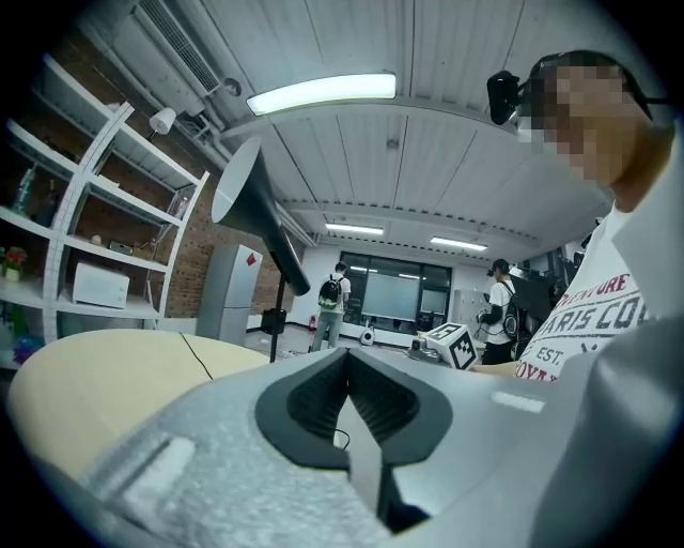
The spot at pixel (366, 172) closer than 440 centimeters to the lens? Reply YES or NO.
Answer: YES
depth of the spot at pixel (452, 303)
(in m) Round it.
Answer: 3.98 meters
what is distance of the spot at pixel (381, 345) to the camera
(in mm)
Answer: 4105 millimeters
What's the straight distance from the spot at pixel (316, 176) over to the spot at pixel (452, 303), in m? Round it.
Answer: 4.56 meters
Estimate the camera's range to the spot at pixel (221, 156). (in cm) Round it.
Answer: 152 centimeters
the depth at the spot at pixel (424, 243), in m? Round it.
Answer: 3.88 meters
